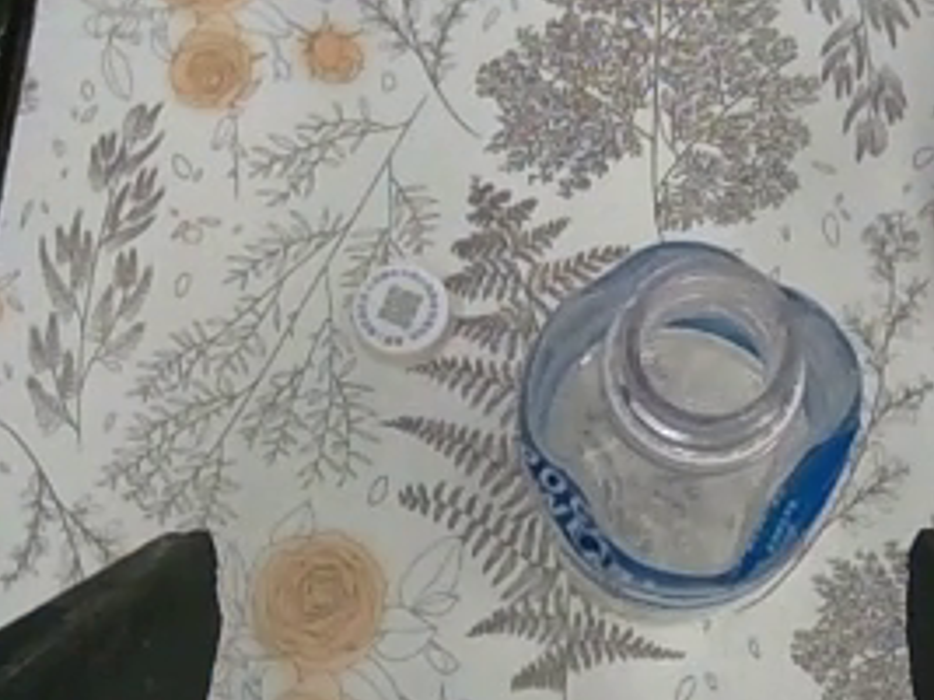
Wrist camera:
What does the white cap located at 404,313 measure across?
29 mm

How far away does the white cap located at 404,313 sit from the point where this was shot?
407 mm

